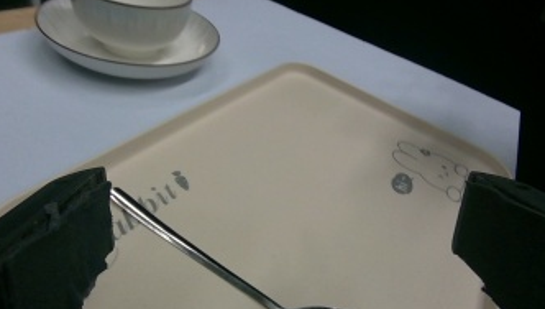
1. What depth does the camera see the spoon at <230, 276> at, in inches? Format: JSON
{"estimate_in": 8.0}
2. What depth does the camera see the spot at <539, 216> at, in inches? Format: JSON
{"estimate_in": 2.7}
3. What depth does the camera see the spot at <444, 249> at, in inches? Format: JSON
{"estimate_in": 10.7}
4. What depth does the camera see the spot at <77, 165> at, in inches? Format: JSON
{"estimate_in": 9.0}
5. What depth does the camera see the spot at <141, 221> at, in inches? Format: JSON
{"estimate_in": 8.6}
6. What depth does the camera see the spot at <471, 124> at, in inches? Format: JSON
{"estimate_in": 18.1}
